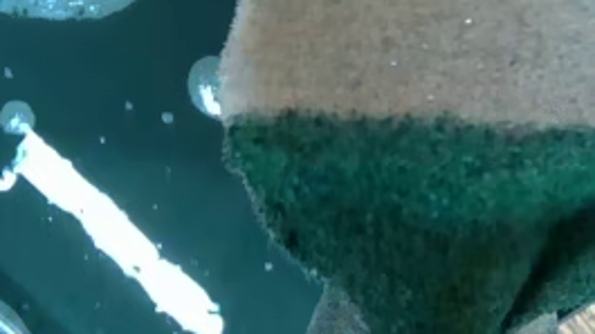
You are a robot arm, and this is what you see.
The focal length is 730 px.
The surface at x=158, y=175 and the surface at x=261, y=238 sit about 3.7 cm from each other.
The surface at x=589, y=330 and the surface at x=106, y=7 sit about 18.2 cm from each other.
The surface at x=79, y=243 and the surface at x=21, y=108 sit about 4.5 cm from each other.
